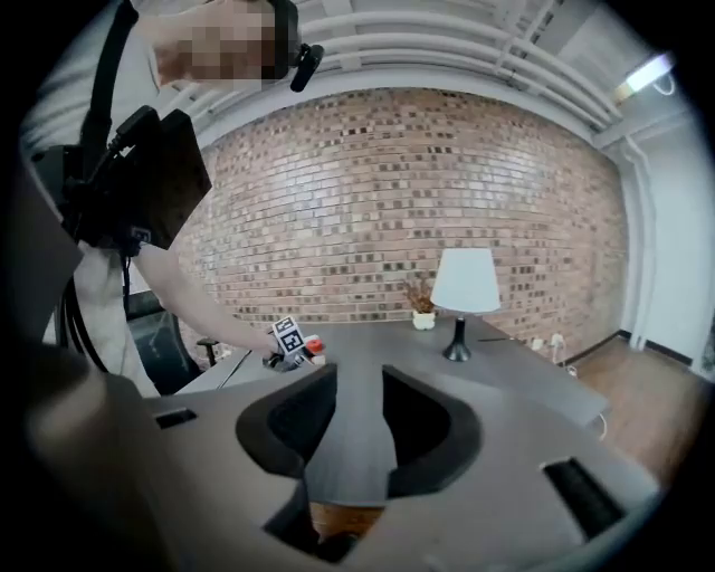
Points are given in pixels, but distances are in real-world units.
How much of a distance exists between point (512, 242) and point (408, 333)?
921mm

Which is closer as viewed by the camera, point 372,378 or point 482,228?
point 372,378

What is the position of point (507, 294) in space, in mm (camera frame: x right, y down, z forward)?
(995, 75, 905)

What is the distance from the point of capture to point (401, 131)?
84.2 centimetres

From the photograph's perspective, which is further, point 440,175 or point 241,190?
point 241,190

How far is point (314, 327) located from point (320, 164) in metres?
1.009

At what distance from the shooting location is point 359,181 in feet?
3.038

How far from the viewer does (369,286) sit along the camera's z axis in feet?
3.311

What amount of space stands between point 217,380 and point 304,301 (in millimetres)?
700

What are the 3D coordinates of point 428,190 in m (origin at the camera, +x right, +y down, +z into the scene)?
(0.415, -0.550, 0.884)

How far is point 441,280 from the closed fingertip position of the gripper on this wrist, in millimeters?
462

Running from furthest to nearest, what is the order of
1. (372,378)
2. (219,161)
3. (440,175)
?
(219,161) > (440,175) > (372,378)

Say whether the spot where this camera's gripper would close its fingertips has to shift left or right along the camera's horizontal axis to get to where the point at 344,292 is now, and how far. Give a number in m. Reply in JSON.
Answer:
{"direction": "left", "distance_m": 0.078}

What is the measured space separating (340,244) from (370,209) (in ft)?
0.897

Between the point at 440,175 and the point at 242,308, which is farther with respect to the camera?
the point at 242,308

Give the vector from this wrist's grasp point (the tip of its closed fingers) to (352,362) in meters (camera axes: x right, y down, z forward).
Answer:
(-0.014, 0.223, 0.445)

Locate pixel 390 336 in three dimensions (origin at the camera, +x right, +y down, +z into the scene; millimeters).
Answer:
(144, 243, 732)

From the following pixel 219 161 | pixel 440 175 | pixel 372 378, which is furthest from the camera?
pixel 219 161

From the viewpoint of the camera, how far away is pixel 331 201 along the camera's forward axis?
0.964 metres

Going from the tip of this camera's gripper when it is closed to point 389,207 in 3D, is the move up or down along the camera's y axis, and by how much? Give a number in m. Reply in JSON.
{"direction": "up", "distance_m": 0.498}

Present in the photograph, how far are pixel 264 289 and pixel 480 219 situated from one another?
1.506 metres

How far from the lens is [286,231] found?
1.025 metres

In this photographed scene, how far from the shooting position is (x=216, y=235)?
1102 millimetres

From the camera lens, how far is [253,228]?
105.2cm

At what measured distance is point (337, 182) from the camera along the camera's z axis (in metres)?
0.942

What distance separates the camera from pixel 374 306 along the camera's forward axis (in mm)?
1023

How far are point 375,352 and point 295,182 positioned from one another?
1.102m
